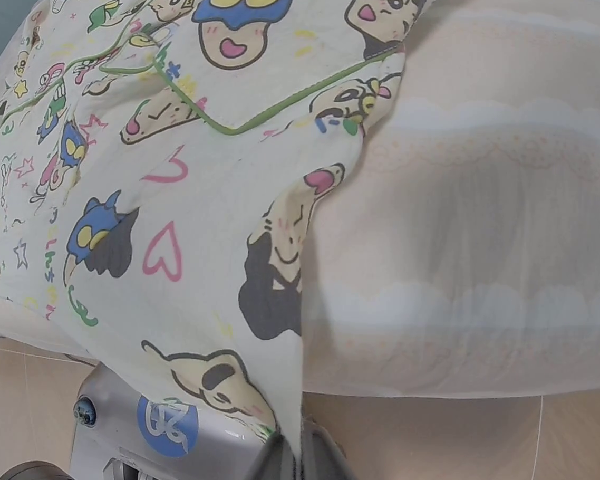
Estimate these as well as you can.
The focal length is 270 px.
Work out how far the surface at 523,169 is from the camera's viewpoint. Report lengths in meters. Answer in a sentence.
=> In this image, the depth of the surface at 523,169 is roughly 0.088 m.
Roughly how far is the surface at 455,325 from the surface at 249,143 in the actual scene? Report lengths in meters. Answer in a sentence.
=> The estimated distance from the surface at 249,143 to the surface at 455,325 is 0.103 m.
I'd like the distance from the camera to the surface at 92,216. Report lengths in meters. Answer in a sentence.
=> The surface at 92,216 lies at roughly 0.120 m from the camera.
